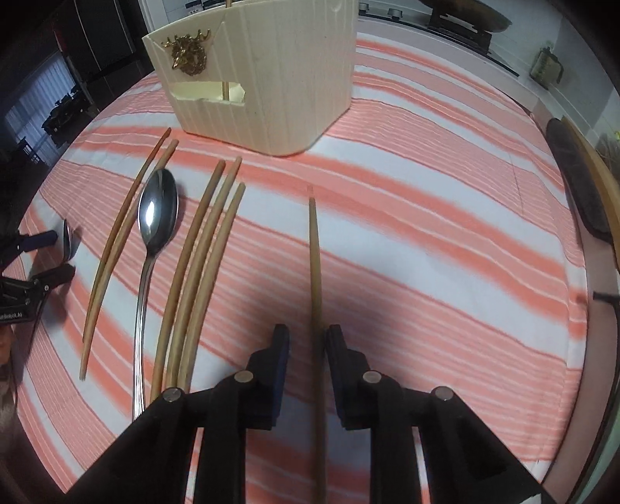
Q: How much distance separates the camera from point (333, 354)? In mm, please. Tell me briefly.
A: From the viewpoint of this photo, point (333, 354) is 97 millimeters away.
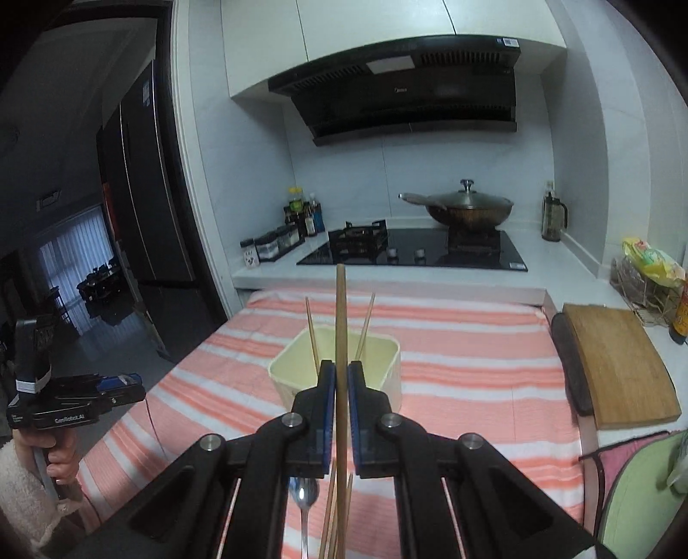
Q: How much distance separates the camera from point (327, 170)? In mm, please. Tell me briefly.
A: From the viewpoint of this photo, point (327, 170) is 1187 millimeters away.
